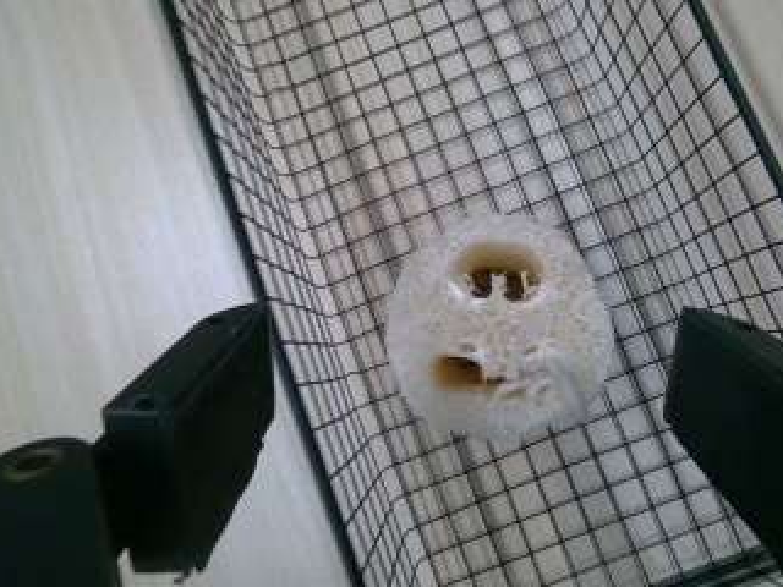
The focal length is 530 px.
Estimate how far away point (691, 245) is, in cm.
21.8
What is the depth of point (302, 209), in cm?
23.2
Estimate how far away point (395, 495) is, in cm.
21.6
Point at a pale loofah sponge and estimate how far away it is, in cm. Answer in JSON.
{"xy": [500, 328], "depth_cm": 14.1}
